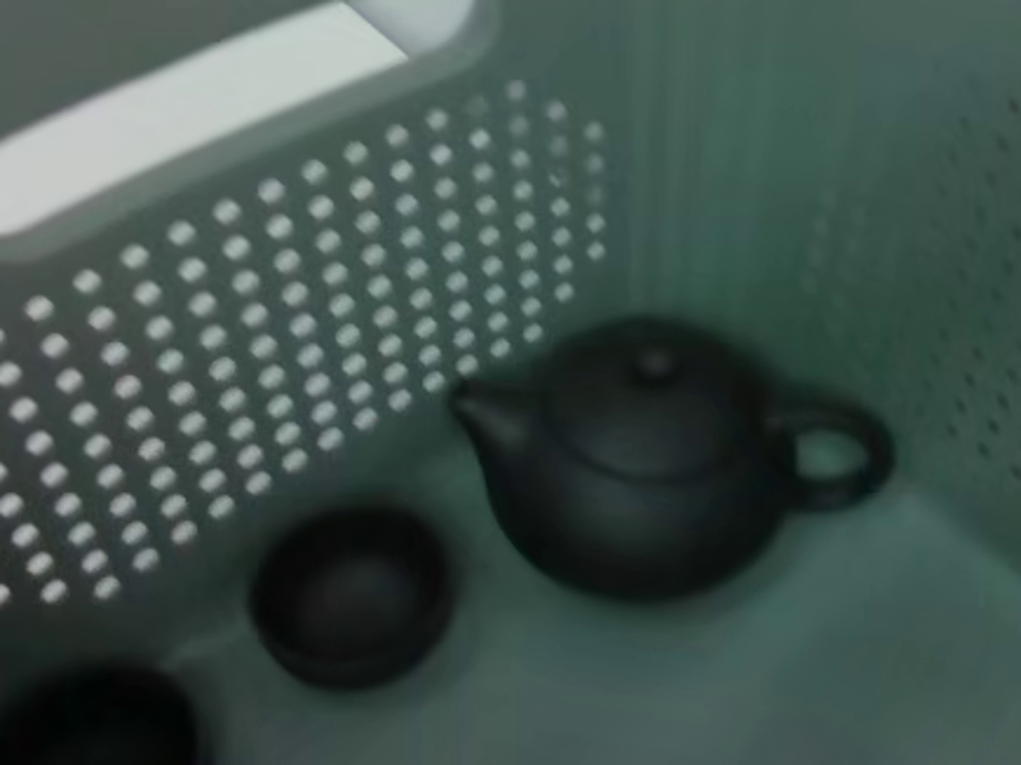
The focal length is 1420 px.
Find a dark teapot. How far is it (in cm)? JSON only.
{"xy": [644, 475], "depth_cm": 35.0}
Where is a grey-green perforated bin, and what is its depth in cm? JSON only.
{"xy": [742, 99], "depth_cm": 34.1}
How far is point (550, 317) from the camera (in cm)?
37.8
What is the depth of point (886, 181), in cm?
33.5
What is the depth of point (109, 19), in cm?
24.6
